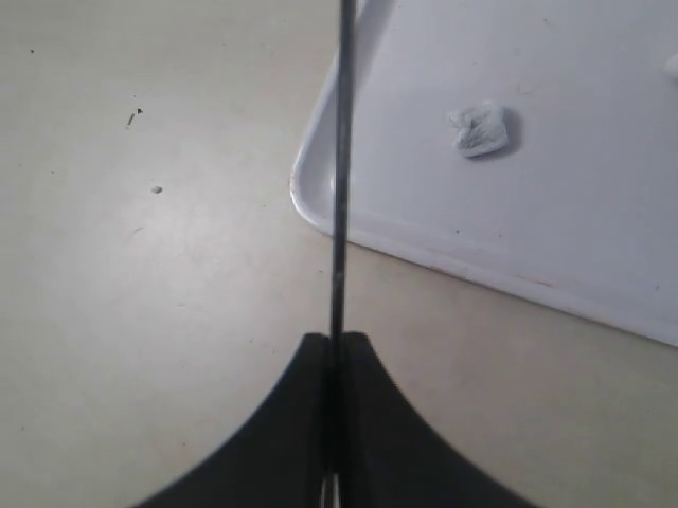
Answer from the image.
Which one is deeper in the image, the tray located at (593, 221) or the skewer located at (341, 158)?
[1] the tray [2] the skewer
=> 2
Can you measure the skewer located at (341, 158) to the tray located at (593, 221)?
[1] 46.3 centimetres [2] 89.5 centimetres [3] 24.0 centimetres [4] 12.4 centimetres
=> 4
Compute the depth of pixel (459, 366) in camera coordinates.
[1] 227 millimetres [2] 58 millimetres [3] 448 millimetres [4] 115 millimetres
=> 1
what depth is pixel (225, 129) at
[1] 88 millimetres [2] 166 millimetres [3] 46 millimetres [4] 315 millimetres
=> 4
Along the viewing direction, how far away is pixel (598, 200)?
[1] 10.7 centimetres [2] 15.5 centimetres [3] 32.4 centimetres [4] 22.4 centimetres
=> 4
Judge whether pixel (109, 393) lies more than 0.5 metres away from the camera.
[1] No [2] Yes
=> 1
